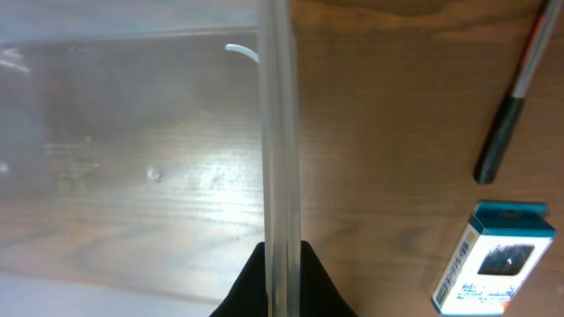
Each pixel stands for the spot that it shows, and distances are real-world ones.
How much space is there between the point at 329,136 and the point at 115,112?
0.172m

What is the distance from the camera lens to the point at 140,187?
10.22 inches

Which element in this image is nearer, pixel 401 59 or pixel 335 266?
pixel 401 59

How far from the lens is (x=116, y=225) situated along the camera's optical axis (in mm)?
277

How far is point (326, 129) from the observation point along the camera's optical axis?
0.805ft

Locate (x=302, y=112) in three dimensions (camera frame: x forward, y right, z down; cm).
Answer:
(23.7, 1.6, -3.7)

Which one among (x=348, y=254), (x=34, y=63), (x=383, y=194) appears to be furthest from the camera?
(x=348, y=254)

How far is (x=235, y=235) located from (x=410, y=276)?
8.12 inches

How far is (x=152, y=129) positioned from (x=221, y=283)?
0.611ft

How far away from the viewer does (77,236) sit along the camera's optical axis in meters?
0.280

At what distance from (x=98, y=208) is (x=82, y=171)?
40 mm

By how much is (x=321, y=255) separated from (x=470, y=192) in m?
0.160

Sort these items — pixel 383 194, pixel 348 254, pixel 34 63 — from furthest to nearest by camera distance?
1. pixel 348 254
2. pixel 383 194
3. pixel 34 63

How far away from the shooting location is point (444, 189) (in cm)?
28.2

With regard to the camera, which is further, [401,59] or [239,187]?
[239,187]

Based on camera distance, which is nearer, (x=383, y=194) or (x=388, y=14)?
(x=388, y=14)

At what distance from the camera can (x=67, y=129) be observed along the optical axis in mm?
231

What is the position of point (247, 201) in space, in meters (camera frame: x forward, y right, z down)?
(0.274, -0.031, 0.040)

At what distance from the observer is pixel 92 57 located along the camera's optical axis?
208 millimetres

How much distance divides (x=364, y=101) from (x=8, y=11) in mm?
256

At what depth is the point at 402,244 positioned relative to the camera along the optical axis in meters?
0.311

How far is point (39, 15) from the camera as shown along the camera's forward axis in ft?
0.635

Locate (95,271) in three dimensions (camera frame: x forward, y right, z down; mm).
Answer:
(302, -193, 117)
